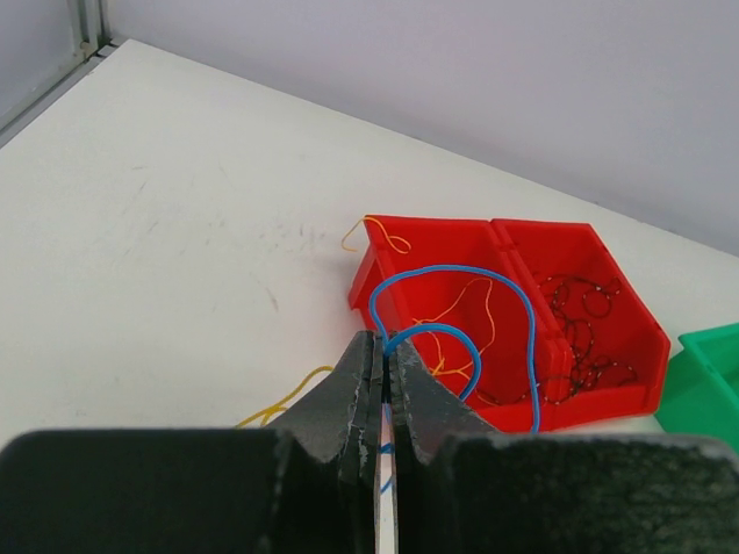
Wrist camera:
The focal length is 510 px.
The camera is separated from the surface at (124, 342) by 36 cm.
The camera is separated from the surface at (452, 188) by 60 cm.
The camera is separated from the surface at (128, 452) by 3 cm.
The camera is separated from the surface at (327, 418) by 8 cm.
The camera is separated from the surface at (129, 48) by 60 cm.
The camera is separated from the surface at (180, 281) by 41 cm.
